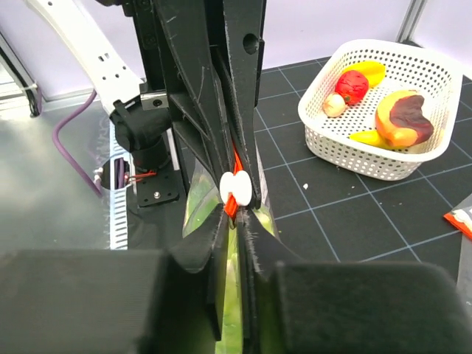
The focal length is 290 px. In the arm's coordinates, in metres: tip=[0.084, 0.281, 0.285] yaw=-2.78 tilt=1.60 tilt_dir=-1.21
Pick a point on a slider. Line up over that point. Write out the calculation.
Slider: at (237, 188)
Going straight down, the gripper lands at: (231, 211)
Gap right in the image ≈ 0.004 m
Gap up in the image ≈ 0.003 m
Image right, in the arm's axes = (cos(yaw), sin(yaw)) = (cos(-2.78), sin(-2.78)) = (-0.935, -0.354)
Image up, in the arm's axes = (-sin(yaw), cos(yaw)) = (0.354, -0.935)
Move = gap right × image right + gap up × image up = 0.004 × (-0.935, -0.354) + 0.003 × (0.354, -0.935) = (-0.003, -0.004) m
Target = tip + move = (0.084, 0.281) + (-0.003, -0.004) = (0.081, 0.277) m
Distance to move = √((-0.003)² + (-0.004)²) = 0.005 m
Lined up to begin with (within 0.02 m)? 0.005 < 0.02, so yes
